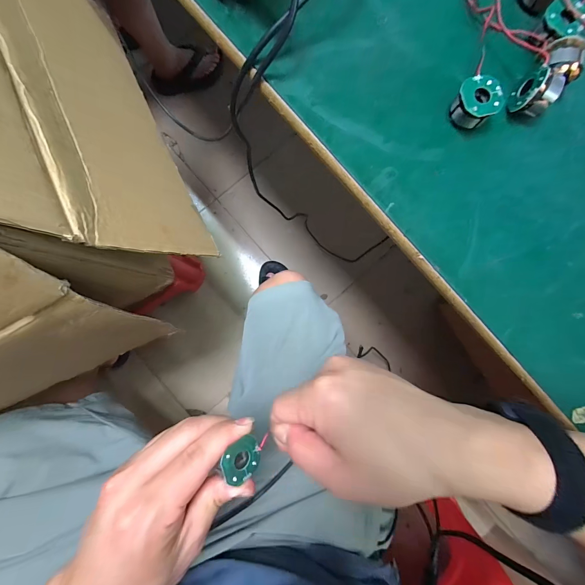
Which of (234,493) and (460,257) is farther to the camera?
(460,257)

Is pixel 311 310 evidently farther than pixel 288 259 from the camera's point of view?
No

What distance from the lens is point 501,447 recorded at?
0.165 meters

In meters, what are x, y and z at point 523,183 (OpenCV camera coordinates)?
(0.182, -0.086, 0.238)

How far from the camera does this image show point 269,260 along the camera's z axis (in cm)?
99.0

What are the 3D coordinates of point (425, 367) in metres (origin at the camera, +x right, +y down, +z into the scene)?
(0.416, 0.233, 0.946)

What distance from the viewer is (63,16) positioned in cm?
36.9

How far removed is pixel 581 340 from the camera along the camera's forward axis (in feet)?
0.779

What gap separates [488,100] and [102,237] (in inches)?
13.01

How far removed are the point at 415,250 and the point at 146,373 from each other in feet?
3.138

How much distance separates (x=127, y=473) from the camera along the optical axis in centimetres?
18.4

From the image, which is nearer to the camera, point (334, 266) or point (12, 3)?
point (12, 3)

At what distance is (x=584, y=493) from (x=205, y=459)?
21.2 centimetres

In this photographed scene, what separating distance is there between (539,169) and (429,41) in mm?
137

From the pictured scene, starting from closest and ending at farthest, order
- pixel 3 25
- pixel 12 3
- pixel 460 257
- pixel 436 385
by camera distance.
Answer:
pixel 460 257 → pixel 3 25 → pixel 12 3 → pixel 436 385

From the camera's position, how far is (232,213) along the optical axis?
1002 millimetres

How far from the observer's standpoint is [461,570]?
0.611 meters

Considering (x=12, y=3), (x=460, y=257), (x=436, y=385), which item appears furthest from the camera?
(x=436, y=385)

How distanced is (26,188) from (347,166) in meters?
0.236

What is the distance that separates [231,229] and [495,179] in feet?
2.698

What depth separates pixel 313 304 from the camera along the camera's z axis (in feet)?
1.438

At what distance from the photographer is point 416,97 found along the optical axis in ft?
0.798

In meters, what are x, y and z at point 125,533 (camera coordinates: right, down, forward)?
(-0.092, 0.133, 0.167)
